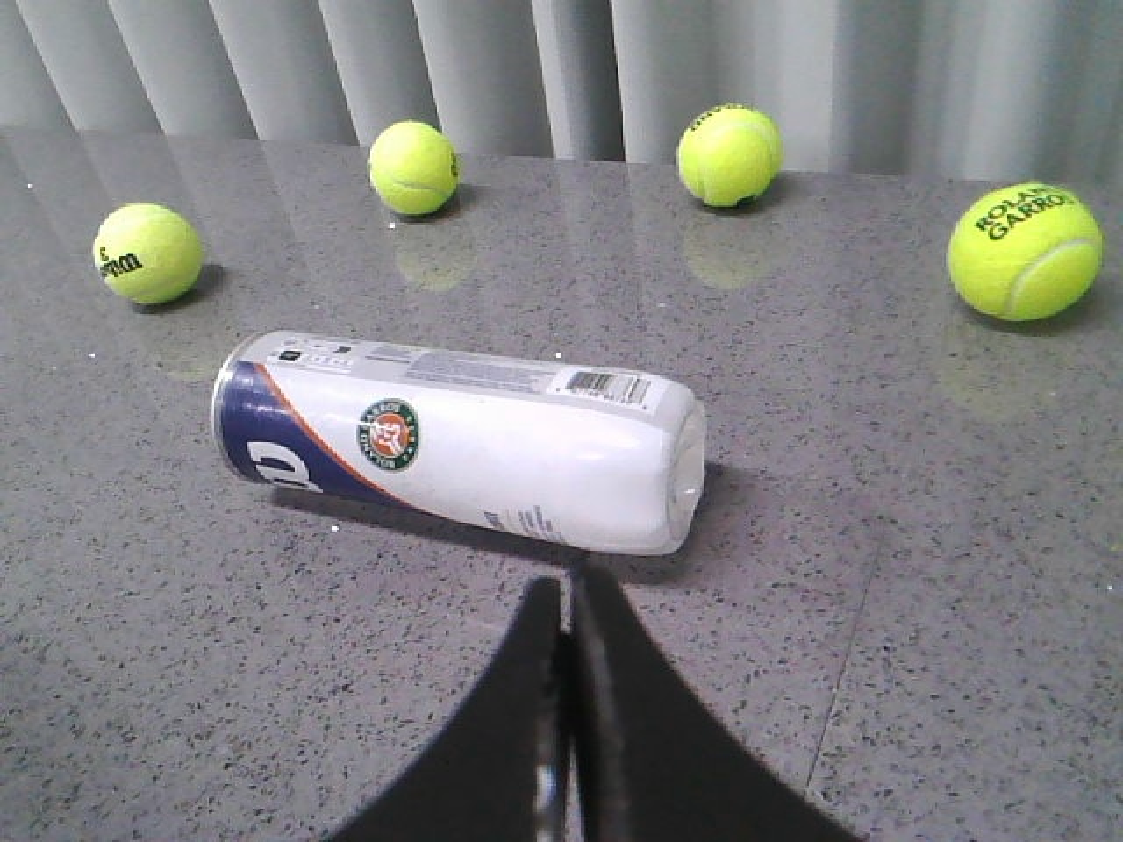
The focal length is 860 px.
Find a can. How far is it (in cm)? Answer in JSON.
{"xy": [583, 456], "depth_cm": 31.2}
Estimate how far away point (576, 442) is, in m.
0.314
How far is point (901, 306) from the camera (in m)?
0.476
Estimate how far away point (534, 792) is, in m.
0.067
